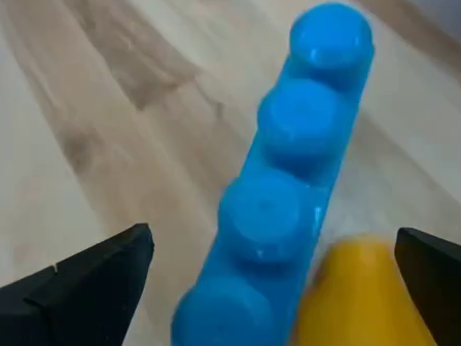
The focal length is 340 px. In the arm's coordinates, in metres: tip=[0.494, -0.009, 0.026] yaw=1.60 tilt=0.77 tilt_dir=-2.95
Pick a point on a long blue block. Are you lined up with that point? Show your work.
Long blue block: at (275, 206)
Going straight down, the gripper lands at: (276, 239)
Gap right in the picture ≈ 0.001 m
Gap up in the picture ≈ 0.004 m
Picture right, in the arm's axes = (cos(yaw), sin(yaw)) = (cos(1.60), sin(1.60)) = (-0.029, 1.000)
Picture up, in the arm's axes = (-sin(yaw), cos(yaw)) = (-1.000, -0.029)
Move = gap right · picture right + gap up · picture up = 0.001 · (-0.029, 1.000) + 0.004 · (-1.000, -0.029) = (-0.004, 0.001) m
New position = tip + move = (0.494, -0.009) + (-0.004, 0.001) = (0.490, -0.008) m
Length of the move = √((-0.004)² + 0.001²) = 0.004 m
Lined up (within 0.02 m)? 0.004 < 0.02, so yes
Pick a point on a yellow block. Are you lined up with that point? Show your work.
Yellow block: at (367, 306)
Going straight down, the gripper lands at: (276, 239)
Gap right in the picture ≈ 0.032 m
Gap up in the picture ≈ -0.019 m
Picture right, in the arm's axes = (cos(yaw), sin(yaw)) = (cos(1.60), sin(1.60)) = (-0.029, 1.000)
Picture up, in the arm's axes = (-sin(yaw), cos(yaw)) = (-1.000, -0.029)
Move = gap right · picture right + gap up · picture up = 0.032 · (-0.029, 1.000) + (-0.019) · (-1.000, -0.029) = (0.018, 0.033) m
New position = tip + move = (0.494, -0.009) + (0.018, 0.033) = (0.512, 0.024) m
Length of the move = √(0.018² + 0.033²) = 0.038 m
Lined up (within 0.02 m)? 0.038 ≥ 0.02, so no
